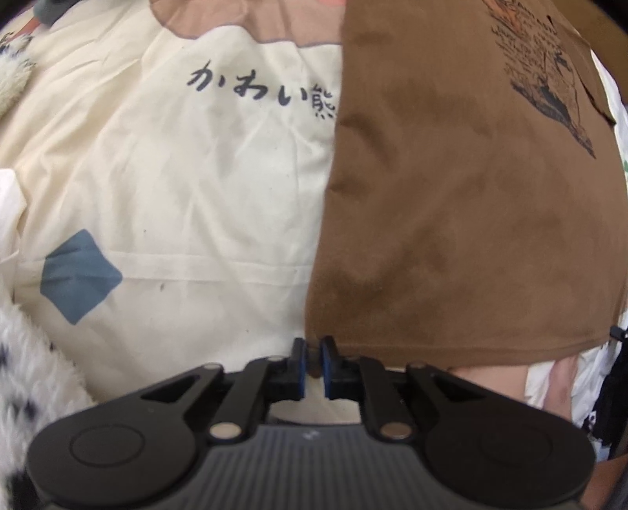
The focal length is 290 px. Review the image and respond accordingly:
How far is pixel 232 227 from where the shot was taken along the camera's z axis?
143 mm

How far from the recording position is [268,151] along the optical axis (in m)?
0.144

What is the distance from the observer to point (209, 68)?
0.392 ft

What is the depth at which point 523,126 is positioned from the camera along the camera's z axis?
0.597 feet

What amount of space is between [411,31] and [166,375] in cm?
27.8

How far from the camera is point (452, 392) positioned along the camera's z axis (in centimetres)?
7.7

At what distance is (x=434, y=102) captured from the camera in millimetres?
163

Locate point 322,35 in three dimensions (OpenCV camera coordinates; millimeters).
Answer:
(6, -154, 143)

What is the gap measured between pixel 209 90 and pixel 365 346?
165 millimetres

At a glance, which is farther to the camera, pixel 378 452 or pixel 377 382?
pixel 377 382

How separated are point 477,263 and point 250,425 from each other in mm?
176

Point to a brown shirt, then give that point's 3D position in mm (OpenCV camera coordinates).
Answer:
(451, 220), at (88, -34, 170)

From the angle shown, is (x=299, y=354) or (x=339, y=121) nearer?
(x=299, y=354)

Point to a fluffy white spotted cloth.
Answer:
[28,373]

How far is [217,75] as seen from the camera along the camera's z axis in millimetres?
123

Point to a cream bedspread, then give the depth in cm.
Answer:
(196, 188), 13.4 cm

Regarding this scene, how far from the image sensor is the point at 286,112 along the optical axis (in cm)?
14.4

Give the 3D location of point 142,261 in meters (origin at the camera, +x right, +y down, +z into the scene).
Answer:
(-0.083, -0.006, 0.126)

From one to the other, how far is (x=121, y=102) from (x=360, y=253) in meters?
0.162

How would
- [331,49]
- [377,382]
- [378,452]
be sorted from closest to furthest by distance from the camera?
[378,452], [377,382], [331,49]
